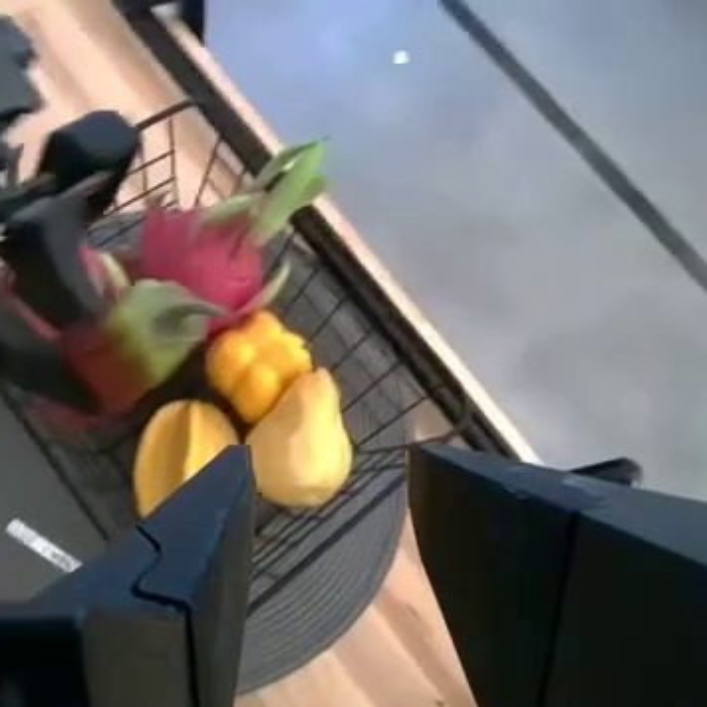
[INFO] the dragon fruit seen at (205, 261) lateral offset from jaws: Left: 5.6 centimeters
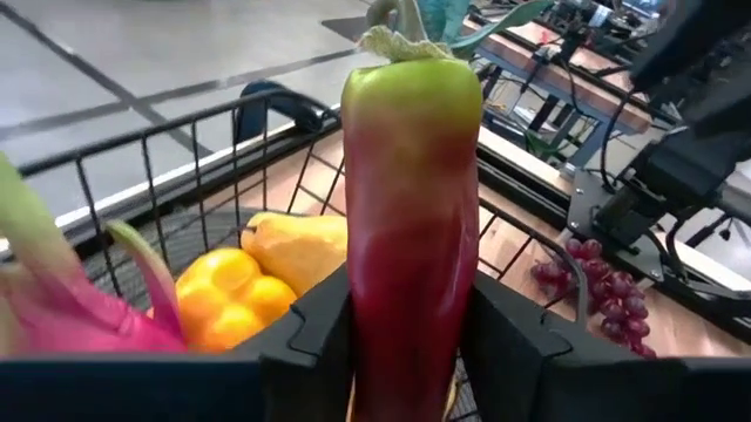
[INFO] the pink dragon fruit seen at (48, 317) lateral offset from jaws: Left: 10.6 centimeters
